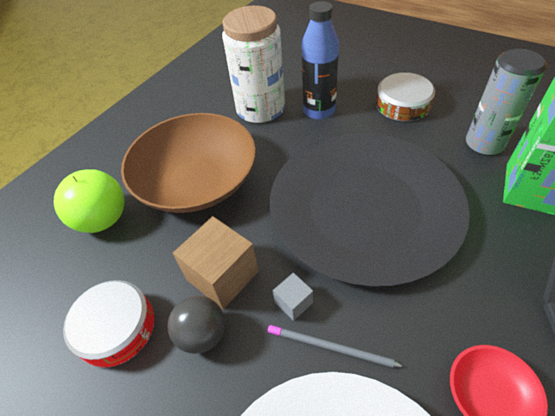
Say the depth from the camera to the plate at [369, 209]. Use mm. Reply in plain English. Judging by eye, the plate at [369, 209] is 506 mm from the camera.
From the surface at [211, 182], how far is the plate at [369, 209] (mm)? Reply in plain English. Taking depth into account, the surface at [211, 182] and the plate at [369, 209] are 219 mm apart.
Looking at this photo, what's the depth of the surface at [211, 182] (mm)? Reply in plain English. Relative to the camera, the surface at [211, 182] sits at a depth of 554 mm.
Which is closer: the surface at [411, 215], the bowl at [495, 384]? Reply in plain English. Between the bowl at [495, 384] and the surface at [411, 215], the nearer to the camera turns out to be the bowl at [495, 384].
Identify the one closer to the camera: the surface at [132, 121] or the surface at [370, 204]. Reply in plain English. Between the surface at [132, 121] and the surface at [370, 204], the one that comes first in depth is the surface at [370, 204].
